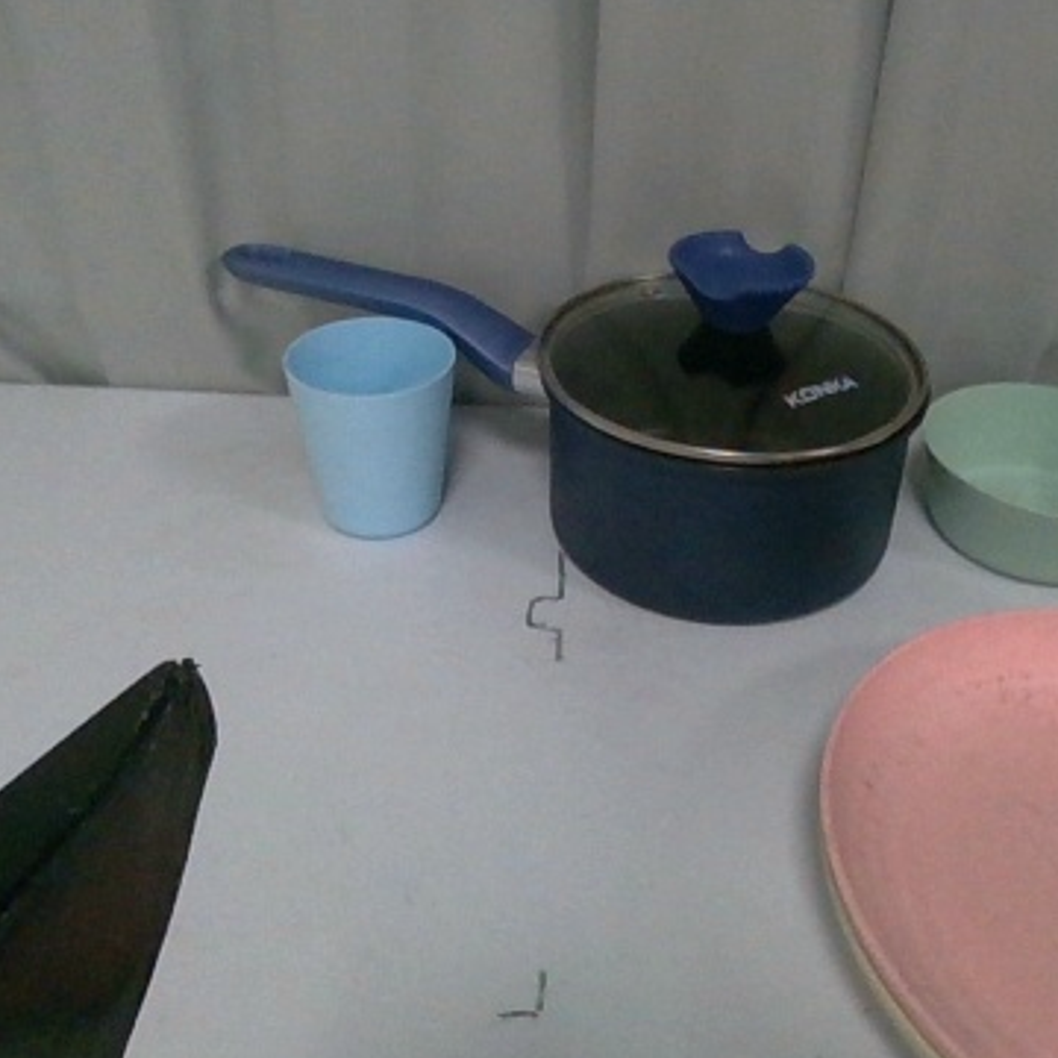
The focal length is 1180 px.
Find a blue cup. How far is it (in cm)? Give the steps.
Location: (386, 468)
Opposite edges: (368, 318), (368, 536)
Size in the image = 536 - 318 = 218 px
Physical size ≈ 10.2 cm
Distance from the camera = focal length × physical size / size in the image = 1180 × 10.2 / 218 = 55.2 cm
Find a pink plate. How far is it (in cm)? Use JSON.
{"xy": [1006, 856], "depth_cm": 38.8}
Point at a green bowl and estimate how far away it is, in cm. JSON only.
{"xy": [1050, 483], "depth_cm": 59.2}
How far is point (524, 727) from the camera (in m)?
0.453
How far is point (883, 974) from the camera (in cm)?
33.2
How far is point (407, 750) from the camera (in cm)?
44.2
